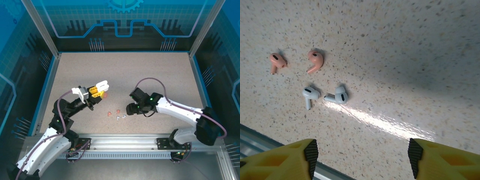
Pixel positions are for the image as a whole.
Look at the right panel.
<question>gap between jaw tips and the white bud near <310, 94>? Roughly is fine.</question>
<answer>Roughly 12 centimetres</answer>
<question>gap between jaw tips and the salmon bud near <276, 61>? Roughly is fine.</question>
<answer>Roughly 17 centimetres</answer>
